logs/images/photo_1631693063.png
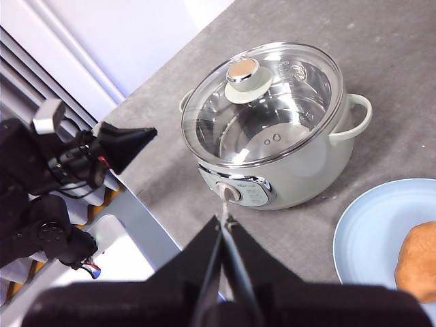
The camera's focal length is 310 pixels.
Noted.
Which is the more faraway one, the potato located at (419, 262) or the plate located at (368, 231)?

The plate

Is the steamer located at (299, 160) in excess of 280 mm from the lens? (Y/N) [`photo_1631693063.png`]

Y

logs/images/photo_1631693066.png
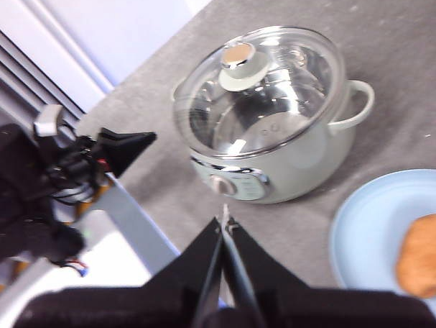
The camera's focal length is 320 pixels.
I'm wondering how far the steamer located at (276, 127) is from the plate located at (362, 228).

211 mm

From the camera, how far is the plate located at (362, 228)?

408 mm

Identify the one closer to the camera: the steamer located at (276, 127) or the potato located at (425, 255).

The potato

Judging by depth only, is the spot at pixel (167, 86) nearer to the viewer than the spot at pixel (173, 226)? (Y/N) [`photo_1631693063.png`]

N

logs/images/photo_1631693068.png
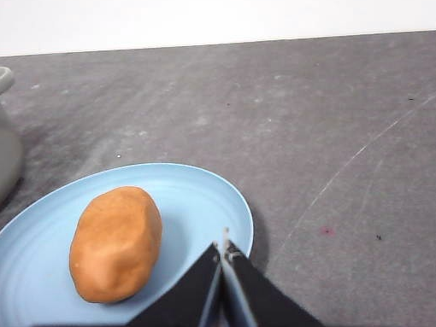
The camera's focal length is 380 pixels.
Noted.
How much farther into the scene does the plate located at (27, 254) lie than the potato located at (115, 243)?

71 mm

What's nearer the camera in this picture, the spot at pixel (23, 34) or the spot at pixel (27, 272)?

The spot at pixel (27, 272)

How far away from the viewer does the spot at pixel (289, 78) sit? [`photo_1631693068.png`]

575 mm

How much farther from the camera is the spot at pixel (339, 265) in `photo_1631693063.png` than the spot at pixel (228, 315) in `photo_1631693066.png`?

319 mm

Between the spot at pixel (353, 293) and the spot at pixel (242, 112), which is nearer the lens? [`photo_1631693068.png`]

The spot at pixel (353, 293)

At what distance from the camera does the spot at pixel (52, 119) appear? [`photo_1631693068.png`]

557 mm

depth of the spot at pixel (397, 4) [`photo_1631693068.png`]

672 mm

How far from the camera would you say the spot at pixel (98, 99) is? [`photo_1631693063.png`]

1488 mm

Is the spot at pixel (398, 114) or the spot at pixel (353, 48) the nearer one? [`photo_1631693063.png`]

The spot at pixel (398, 114)

